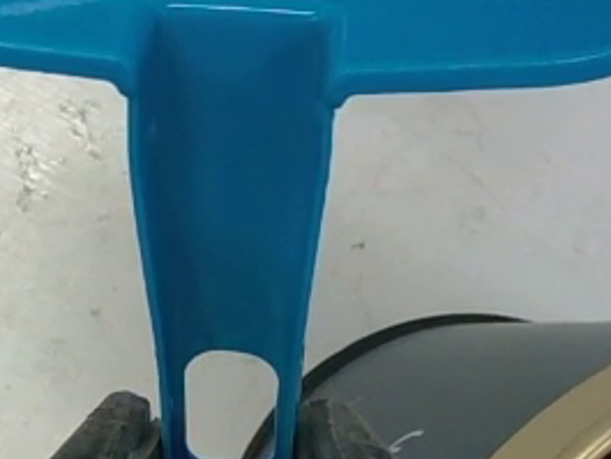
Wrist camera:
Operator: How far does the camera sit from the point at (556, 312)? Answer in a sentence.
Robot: The distance from the camera to the point at (556, 312) is 47.5 cm.
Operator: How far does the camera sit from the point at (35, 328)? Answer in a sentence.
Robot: The distance from the camera to the point at (35, 328) is 43.1 cm.
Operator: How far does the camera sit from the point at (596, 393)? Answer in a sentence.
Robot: The distance from the camera to the point at (596, 393) is 20.8 cm.
